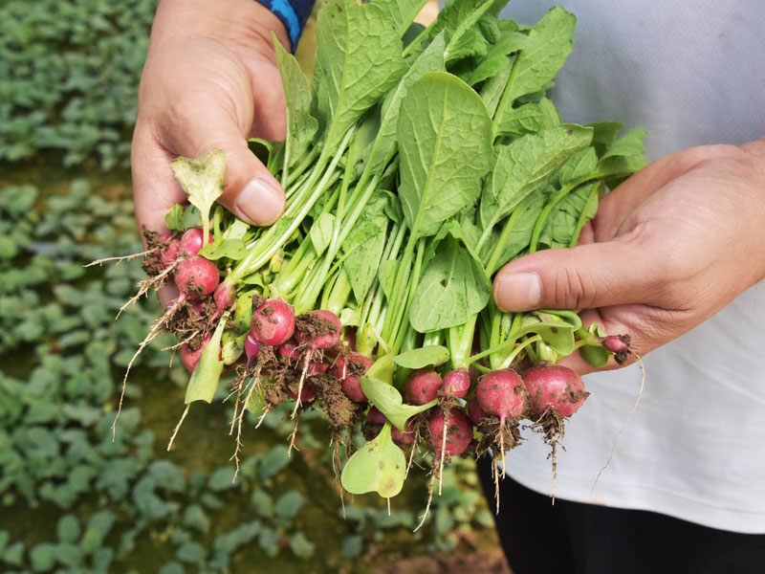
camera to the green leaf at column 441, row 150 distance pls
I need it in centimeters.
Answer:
32.8cm.
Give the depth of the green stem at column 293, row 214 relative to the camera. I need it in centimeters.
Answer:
36.2cm.
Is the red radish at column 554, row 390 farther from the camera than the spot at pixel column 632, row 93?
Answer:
No.
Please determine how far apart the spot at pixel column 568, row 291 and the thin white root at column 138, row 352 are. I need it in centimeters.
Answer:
15.7cm.
